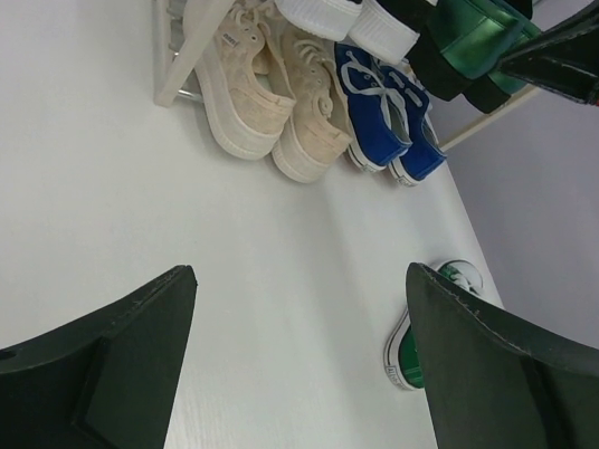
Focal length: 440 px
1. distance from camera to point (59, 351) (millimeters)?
About 76 millimeters.
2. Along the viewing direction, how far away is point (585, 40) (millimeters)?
About 344 millimeters.
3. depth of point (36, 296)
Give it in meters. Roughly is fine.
About 0.35 meters.
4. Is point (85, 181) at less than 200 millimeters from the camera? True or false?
False.
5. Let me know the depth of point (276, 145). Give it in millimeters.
About 536 millimeters.
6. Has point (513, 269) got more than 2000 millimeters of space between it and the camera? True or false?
False.
